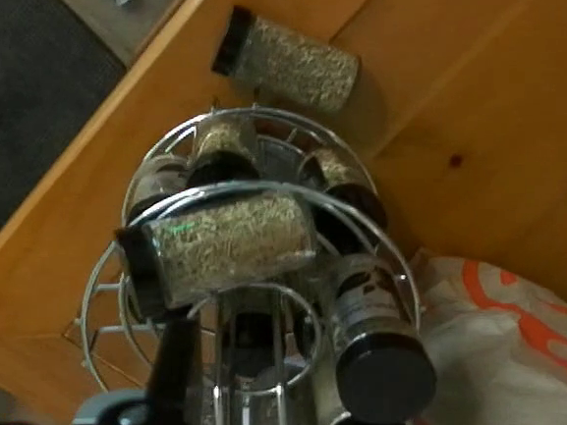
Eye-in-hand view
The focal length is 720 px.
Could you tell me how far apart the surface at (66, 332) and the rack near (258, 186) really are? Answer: 30.6cm.
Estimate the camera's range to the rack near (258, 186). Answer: 34.2cm.
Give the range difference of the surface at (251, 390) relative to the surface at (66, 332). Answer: -18.1cm.
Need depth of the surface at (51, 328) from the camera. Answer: 57.3cm.
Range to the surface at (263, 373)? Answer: 40.7cm.
